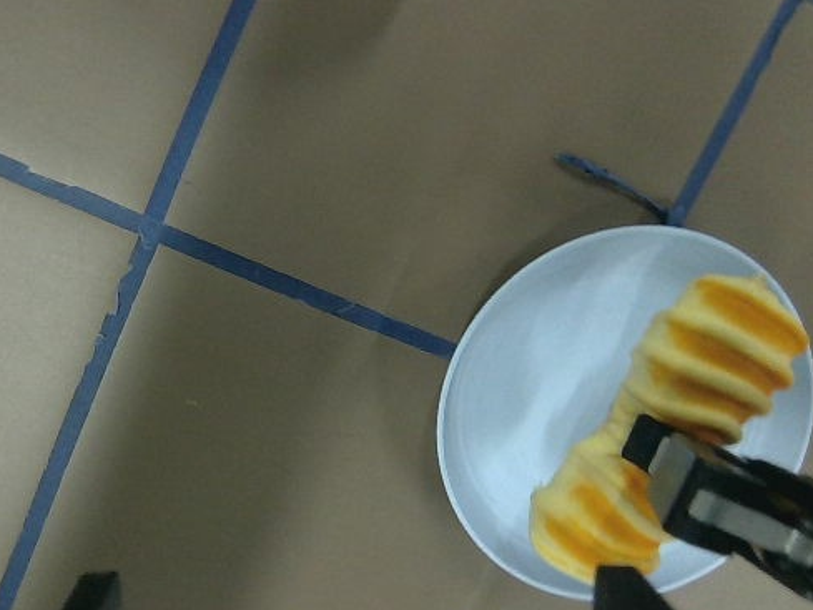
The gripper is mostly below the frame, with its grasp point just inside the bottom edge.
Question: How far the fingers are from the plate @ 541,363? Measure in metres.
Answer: 0.280

